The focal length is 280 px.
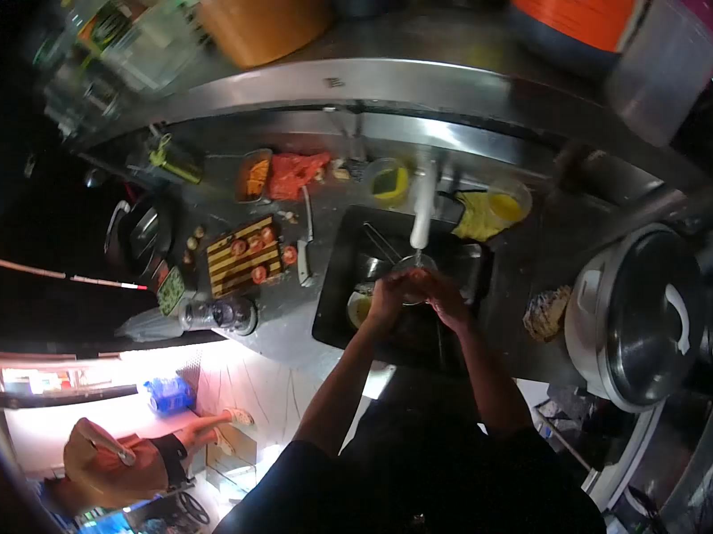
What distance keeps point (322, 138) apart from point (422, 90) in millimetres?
359

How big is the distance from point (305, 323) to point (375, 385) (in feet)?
0.878

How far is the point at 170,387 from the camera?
176.9cm

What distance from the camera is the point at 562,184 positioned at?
515mm

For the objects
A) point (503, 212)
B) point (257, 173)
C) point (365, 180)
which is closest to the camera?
point (503, 212)

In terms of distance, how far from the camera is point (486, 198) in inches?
26.28

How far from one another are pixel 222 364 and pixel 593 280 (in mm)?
2316

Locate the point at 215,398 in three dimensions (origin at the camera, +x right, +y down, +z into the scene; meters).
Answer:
(-1.204, 1.089, 1.887)

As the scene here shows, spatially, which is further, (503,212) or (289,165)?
(289,165)

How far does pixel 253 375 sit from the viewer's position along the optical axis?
5.910 feet

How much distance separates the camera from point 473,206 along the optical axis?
2.266 ft

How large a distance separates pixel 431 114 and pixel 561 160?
0.332m

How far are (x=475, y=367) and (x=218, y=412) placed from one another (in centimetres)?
221.7

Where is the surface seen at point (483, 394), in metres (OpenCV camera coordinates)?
(0.227, 0.239, 0.427)

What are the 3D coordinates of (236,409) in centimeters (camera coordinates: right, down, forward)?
(-94.3, 108.7, 175.8)

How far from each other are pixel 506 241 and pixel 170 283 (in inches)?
45.34

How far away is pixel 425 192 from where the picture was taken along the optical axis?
448 millimetres

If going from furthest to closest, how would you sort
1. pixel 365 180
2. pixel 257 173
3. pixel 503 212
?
pixel 257 173, pixel 365 180, pixel 503 212

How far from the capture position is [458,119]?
1.703 feet

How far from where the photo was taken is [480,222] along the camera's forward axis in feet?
2.246

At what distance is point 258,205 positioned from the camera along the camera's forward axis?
889mm
